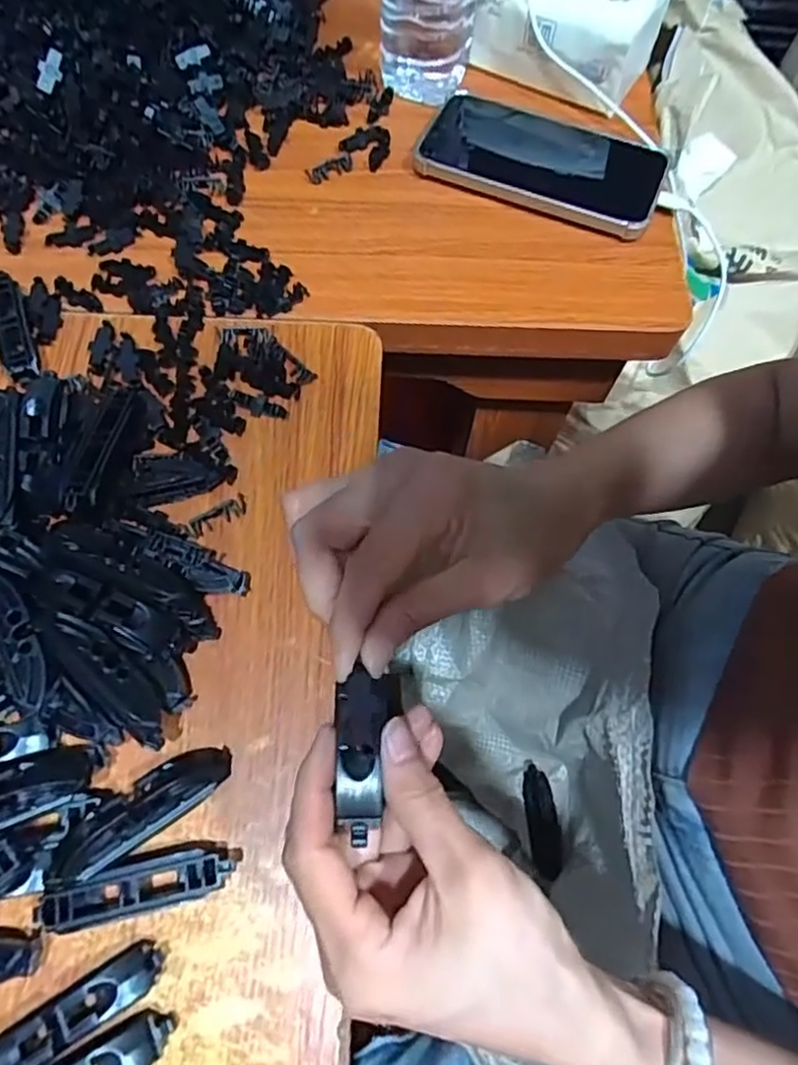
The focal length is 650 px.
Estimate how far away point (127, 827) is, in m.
0.276
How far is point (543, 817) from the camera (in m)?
0.509
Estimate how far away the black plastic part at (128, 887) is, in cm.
27.6
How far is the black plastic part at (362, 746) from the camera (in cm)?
22.2
